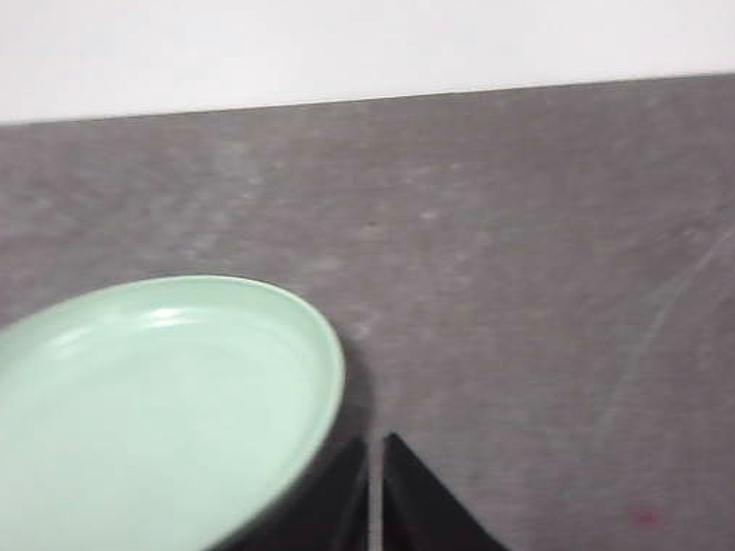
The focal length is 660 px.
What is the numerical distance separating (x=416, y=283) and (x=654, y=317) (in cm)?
13.1

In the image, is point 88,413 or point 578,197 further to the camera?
point 578,197

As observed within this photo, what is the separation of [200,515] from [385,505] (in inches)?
7.03

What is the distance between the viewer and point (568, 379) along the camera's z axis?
0.995ft

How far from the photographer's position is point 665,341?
0.32 m

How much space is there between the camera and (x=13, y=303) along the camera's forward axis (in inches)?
16.78

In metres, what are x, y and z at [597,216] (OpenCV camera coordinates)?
(0.151, -0.039, 0.434)

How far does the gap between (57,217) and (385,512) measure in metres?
0.50

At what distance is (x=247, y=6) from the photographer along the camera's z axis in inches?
26.65

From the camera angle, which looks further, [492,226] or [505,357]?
[492,226]

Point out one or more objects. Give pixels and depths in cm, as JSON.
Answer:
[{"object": "green plate", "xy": [113, 442], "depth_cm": 30.3}]

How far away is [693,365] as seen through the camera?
30.2cm

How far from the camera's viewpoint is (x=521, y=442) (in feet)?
0.90

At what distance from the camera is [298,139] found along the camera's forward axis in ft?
2.07

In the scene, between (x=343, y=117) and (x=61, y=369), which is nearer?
(x=61, y=369)

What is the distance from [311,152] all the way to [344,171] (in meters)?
0.06

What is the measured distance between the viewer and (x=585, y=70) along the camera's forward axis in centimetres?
66.9

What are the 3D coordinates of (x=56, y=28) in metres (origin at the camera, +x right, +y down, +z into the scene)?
(-0.329, -0.261, 0.712)
